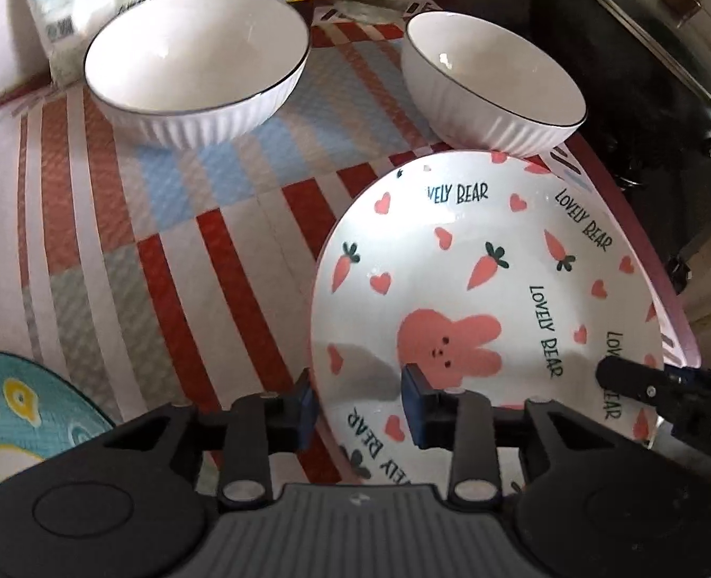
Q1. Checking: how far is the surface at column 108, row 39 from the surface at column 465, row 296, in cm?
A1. approx. 26.1cm

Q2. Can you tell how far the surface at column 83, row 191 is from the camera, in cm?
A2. approx. 19.3cm

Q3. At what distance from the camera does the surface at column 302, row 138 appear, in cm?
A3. approx. 23.5cm

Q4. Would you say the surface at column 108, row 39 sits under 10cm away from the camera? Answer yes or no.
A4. no

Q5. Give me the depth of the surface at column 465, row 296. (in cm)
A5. approx. 19.6cm

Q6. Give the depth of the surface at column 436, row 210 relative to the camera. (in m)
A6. approx. 0.195m

